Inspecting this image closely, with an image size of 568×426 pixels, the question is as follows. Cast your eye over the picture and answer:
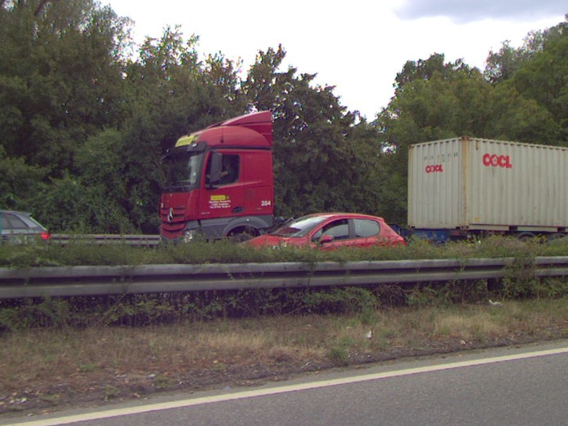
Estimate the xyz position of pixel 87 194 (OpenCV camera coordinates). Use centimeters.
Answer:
(-744, -69, 2455)

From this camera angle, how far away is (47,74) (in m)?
25.5

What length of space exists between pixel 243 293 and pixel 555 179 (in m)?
16.2

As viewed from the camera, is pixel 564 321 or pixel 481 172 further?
pixel 481 172

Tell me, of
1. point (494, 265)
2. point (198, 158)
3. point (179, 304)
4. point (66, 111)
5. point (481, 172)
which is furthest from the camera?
point (66, 111)

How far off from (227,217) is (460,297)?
23.1 ft

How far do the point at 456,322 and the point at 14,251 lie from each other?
491 centimetres

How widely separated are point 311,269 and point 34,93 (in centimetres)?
2111

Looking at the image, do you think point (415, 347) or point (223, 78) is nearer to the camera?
point (415, 347)

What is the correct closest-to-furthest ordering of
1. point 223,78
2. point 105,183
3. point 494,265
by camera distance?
point 494,265 < point 105,183 < point 223,78

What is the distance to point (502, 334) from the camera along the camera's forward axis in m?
7.46

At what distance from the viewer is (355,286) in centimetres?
876

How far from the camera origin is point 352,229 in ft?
47.1

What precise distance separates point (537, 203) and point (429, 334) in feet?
50.5

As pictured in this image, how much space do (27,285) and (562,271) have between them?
857 centimetres

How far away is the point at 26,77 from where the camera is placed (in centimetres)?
2747

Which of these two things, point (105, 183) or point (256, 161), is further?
point (105, 183)

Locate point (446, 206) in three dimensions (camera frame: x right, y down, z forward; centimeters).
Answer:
(470, -18, 1998)

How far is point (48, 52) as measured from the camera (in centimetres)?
2628

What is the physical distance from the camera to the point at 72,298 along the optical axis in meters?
6.92

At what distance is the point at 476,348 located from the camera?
7.03 metres

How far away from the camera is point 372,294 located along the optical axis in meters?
9.19

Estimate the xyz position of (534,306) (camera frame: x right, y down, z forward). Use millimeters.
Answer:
(3504, 1258, 9746)
